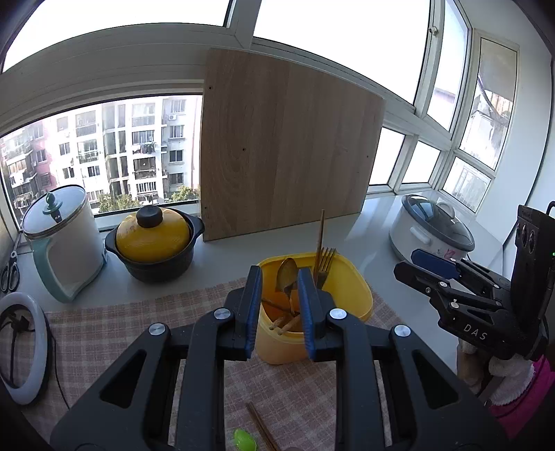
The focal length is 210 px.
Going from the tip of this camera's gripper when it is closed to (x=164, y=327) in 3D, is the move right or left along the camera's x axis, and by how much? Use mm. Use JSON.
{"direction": "left", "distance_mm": 44}

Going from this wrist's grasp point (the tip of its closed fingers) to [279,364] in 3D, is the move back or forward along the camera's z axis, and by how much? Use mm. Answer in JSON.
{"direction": "forward", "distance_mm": 140}

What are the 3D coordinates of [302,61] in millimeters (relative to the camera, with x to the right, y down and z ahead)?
(61, -400, 435)

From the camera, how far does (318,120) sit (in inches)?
18.63

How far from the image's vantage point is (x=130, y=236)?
301 mm

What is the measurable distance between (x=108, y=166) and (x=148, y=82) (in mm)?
228

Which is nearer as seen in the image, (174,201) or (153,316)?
(153,316)

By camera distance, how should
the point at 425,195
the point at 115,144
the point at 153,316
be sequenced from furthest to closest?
the point at 425,195, the point at 115,144, the point at 153,316

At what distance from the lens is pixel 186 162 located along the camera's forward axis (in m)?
0.489

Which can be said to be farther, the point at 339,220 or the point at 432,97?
the point at 432,97

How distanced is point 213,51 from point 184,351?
0.428 meters

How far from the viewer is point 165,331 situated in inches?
2.58

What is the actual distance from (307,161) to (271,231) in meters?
0.201

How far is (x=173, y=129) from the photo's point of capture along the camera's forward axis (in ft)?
1.393

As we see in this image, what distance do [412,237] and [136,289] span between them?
63.4 cm

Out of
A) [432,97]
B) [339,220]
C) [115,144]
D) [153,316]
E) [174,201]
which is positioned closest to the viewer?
[153,316]

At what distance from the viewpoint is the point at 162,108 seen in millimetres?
381

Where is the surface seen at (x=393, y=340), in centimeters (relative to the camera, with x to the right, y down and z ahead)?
(4.3, 4.5, 6.2)

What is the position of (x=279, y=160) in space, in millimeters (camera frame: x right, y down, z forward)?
(2, -134, 472)

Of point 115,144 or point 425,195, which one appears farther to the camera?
point 425,195

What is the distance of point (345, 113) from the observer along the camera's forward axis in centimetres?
50.2

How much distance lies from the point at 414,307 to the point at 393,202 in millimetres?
626

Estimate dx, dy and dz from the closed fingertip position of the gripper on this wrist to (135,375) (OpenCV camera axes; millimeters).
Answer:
(-51, 21, -83)

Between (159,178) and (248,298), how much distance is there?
498 millimetres

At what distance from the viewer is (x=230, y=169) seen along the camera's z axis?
0.424 m

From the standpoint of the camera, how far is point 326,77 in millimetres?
424

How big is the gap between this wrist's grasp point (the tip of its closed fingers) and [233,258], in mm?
335
